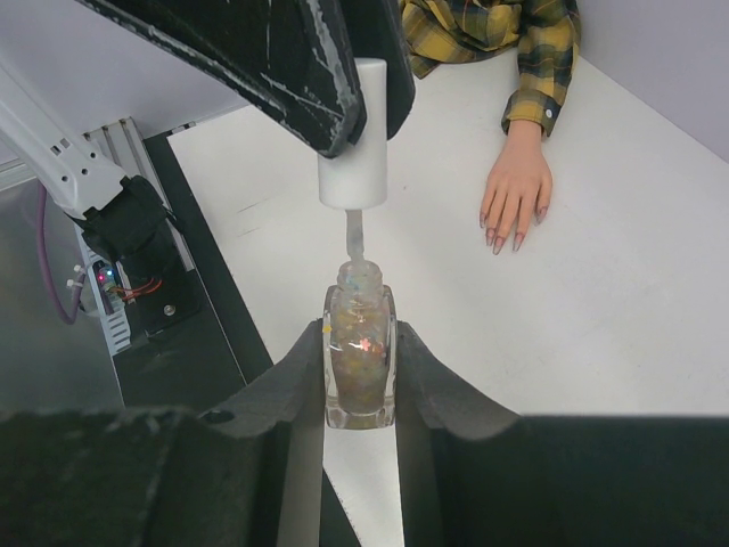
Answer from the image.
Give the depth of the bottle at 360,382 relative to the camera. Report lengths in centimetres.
12.0
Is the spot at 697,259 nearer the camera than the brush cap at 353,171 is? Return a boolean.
false
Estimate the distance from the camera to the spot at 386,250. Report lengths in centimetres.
58.9
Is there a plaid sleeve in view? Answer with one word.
Yes
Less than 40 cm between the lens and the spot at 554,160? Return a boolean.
false
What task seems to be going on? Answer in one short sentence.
Two robot grippers are taking the brush cap out of, or putting it into, a nail polish bottle.
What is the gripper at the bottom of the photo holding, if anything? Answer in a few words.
A clear bottle of glittery nail polish
